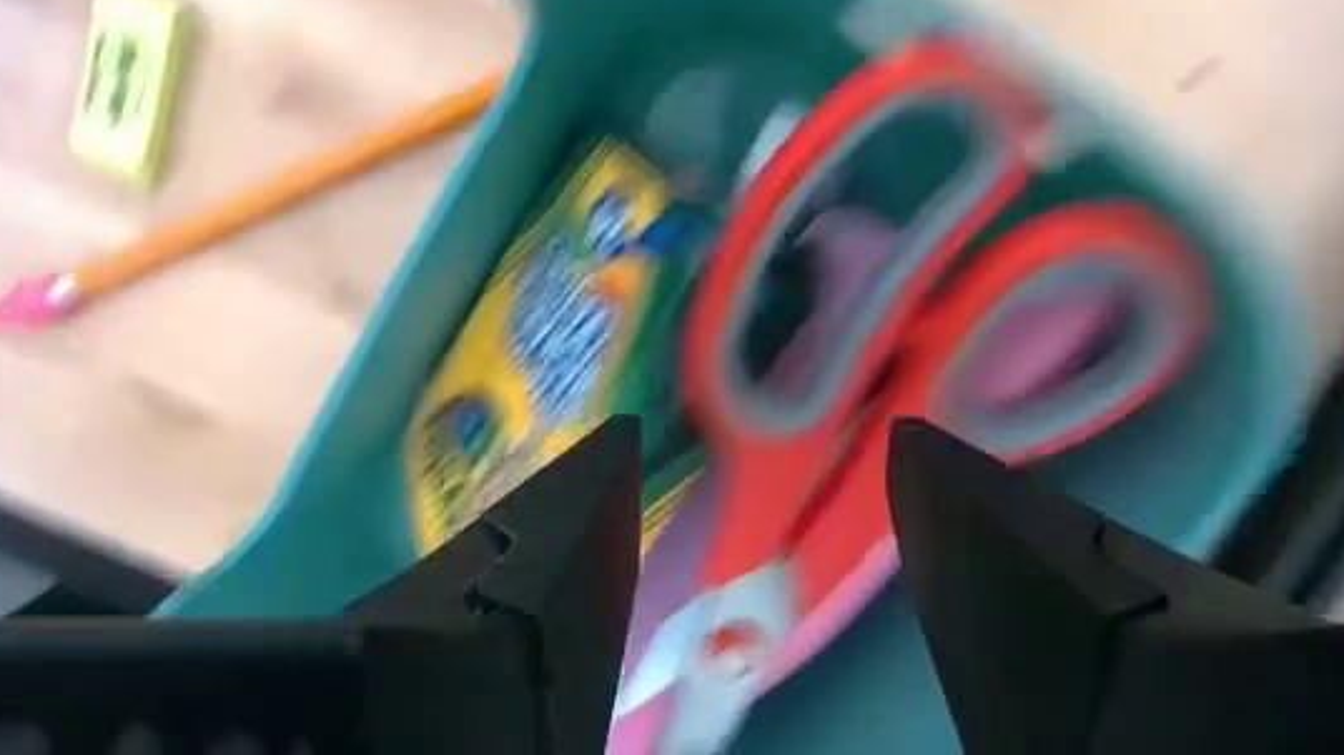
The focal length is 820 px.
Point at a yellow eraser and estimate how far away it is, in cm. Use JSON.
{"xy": [139, 16], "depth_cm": 20.6}
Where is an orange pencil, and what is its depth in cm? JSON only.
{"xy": [48, 294], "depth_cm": 22.8}
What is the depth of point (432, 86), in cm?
20.6
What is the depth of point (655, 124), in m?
0.199
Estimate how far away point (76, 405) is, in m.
0.241
